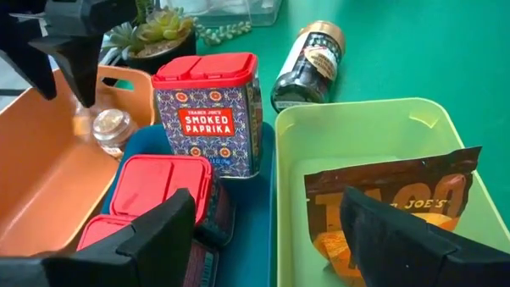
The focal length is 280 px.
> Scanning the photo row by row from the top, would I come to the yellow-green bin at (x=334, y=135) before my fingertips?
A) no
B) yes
B) yes
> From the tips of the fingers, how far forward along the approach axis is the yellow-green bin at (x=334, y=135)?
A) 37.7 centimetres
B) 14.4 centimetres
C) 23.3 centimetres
B) 14.4 centimetres
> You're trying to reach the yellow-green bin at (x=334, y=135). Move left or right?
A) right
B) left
A) right
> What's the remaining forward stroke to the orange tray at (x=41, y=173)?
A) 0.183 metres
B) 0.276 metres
A) 0.183 metres
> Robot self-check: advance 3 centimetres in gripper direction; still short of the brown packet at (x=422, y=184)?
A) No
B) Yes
A) No
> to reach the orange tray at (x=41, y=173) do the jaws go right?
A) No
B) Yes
A) No
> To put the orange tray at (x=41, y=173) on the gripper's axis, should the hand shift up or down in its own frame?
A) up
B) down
B) down
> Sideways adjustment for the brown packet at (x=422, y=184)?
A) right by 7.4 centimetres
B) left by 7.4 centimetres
A) right by 7.4 centimetres
